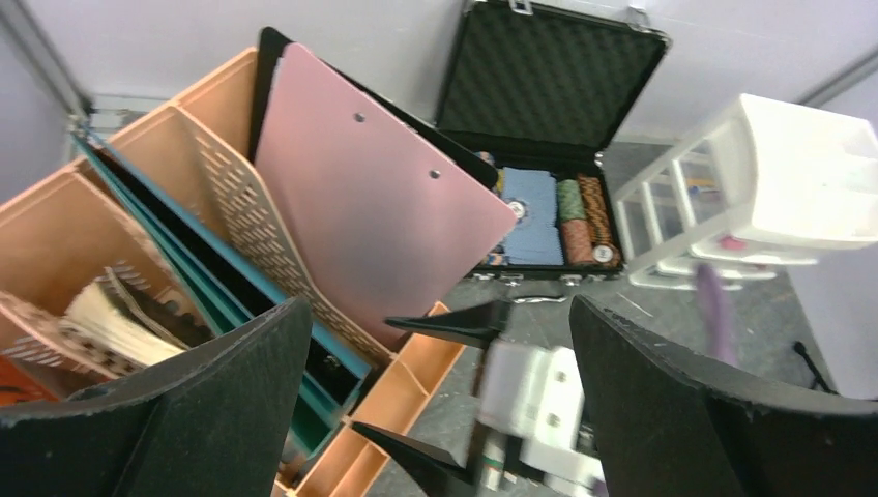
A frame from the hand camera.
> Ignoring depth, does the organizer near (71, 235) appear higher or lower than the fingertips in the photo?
Higher.
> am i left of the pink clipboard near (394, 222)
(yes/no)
No
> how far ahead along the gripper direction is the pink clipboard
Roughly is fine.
About 191 mm.
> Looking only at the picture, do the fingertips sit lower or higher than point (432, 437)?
Higher.
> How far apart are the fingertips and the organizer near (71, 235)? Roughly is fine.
roughly 309 mm
